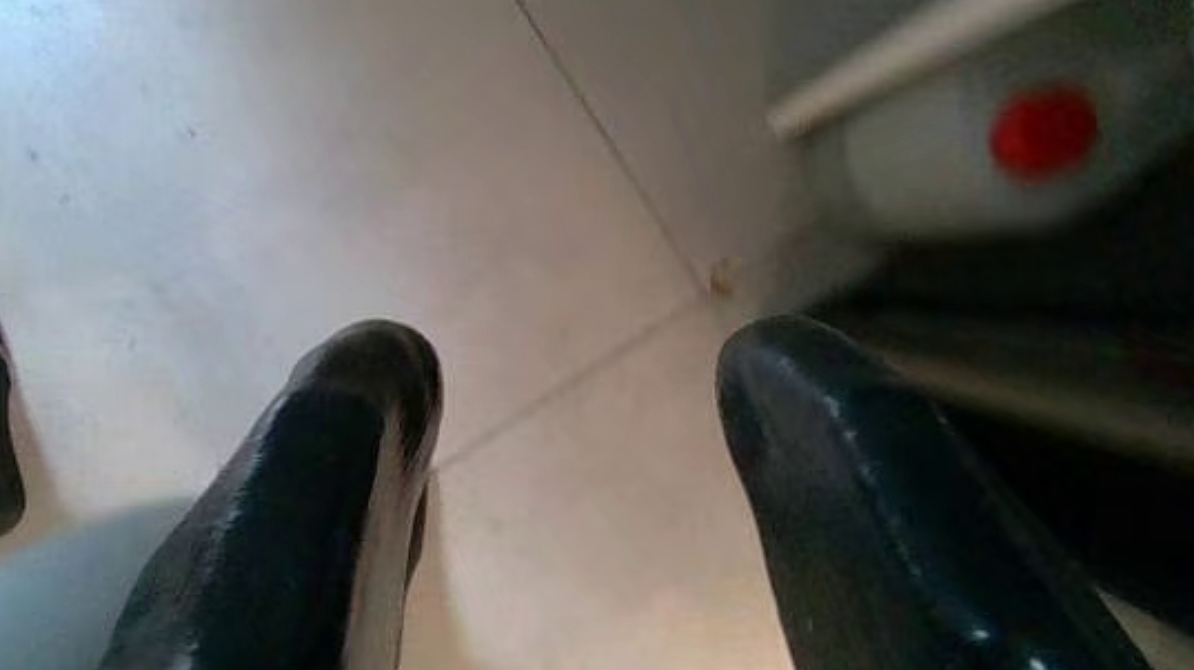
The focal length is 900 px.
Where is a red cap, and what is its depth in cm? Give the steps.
Location: (1017, 136)
Opposite edges: (1044, 87), (1044, 178)
Apparent size = 178 − 87 = 91 px
Real size ≈ 4.6 cm
Distance = focal length × real size ÷ apparent size = 900 × 4.6 ÷ 91 = 45.5 cm
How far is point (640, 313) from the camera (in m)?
0.683
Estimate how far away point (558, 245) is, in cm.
67.3
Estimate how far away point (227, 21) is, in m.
0.641
